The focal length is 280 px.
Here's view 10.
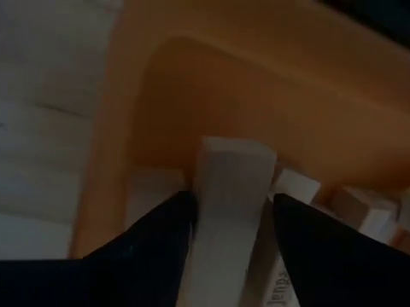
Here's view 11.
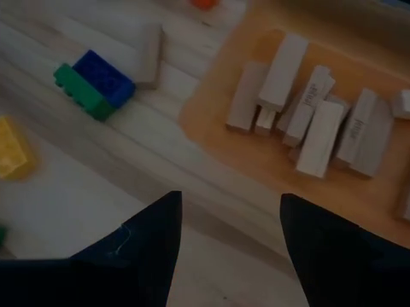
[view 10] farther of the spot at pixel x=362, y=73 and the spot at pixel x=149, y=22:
The spot at pixel x=362, y=73.
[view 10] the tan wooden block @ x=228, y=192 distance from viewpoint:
0.100 meters.
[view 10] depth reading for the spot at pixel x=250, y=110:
0.131 meters.
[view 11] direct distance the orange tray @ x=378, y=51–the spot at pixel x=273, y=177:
0.170 meters.
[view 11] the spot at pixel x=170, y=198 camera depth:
0.100 meters.
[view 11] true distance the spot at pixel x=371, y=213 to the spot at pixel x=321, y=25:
0.199 meters.
